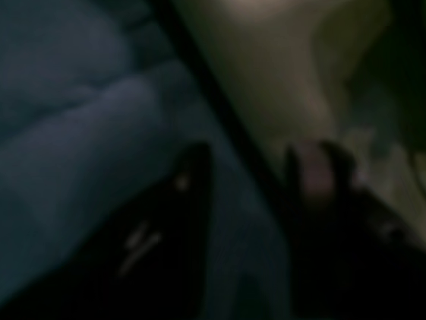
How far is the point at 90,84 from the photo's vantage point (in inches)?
5.28

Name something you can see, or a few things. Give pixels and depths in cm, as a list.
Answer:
- T-shirt [255, 20]: 14.2 cm

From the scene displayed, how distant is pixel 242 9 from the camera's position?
0.141 metres

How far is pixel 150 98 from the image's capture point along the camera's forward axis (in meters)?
0.140

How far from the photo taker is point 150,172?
0.442 ft

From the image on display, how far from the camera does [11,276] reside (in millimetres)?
116

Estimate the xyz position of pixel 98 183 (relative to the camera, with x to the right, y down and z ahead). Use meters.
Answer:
(-0.034, 0.008, 0.129)

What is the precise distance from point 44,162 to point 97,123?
19 millimetres

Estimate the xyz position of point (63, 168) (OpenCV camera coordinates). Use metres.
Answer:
(-0.043, 0.003, 0.126)

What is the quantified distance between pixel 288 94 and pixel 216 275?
0.067 m

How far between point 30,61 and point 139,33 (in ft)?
0.112

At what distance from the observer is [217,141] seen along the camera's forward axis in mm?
145

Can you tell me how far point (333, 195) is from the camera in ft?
0.295

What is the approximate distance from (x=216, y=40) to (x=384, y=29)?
0.071 m

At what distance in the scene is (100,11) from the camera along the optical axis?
0.140 m
